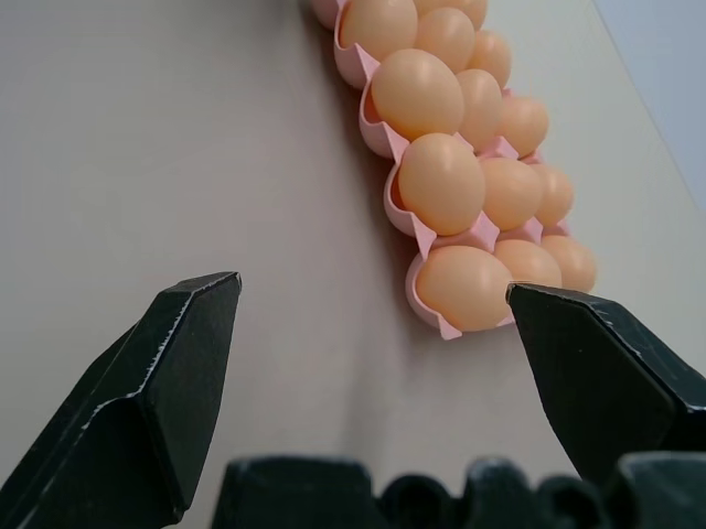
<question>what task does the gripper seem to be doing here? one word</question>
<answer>picking</answer>
<question>Which is the closer of the two, the egg carton @ (x=388, y=131) or the spot at (x=181, y=290)?</question>
<answer>The spot at (x=181, y=290).</answer>
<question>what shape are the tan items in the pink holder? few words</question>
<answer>rounded ovals</answer>
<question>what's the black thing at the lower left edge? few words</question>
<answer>a gripper finger</answer>
